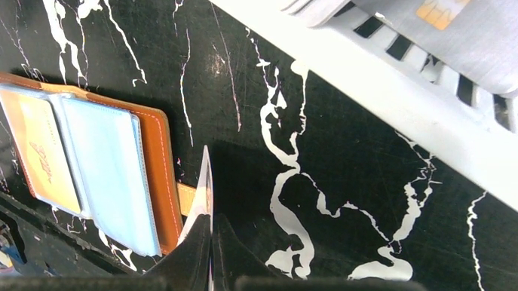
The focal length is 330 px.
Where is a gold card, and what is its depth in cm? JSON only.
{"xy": [28, 110], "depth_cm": 21.1}
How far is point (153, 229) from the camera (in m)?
0.194
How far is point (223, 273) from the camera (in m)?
0.081
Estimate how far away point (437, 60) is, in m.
0.087
